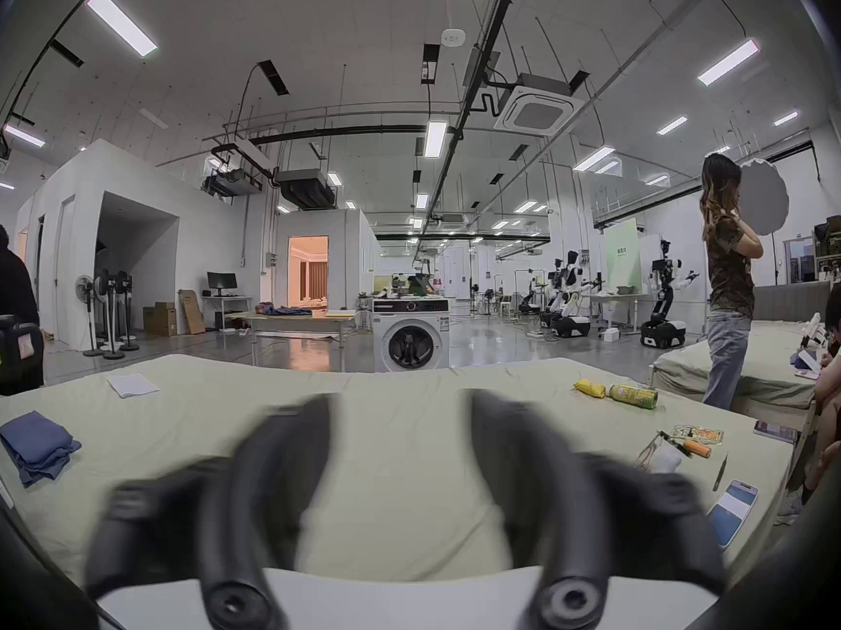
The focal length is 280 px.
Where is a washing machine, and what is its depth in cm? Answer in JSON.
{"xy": [409, 327], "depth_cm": 212.9}
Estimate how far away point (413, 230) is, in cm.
893.2
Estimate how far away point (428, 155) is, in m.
4.909
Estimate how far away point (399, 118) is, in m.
6.242
